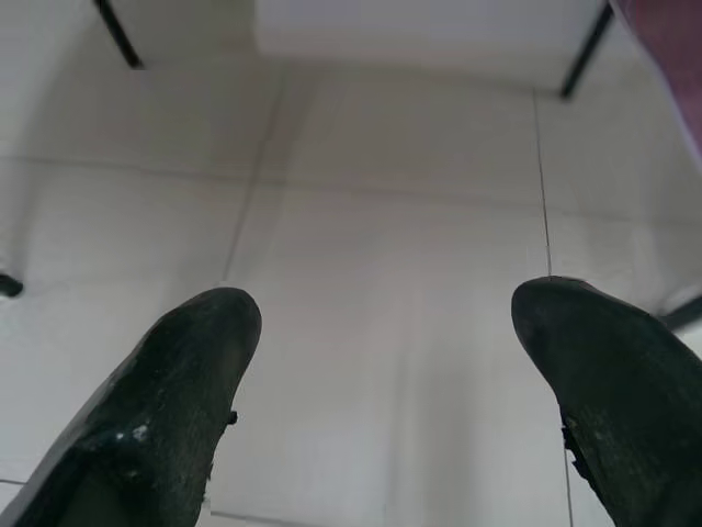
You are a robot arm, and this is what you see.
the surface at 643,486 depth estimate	0.06 m.
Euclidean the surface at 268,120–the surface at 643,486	0.94 m.
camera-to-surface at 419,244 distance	0.83 m.
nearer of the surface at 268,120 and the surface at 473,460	The surface at 473,460.
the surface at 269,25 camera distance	0.93 m.
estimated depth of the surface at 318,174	0.86 m.
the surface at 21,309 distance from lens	0.78 m.
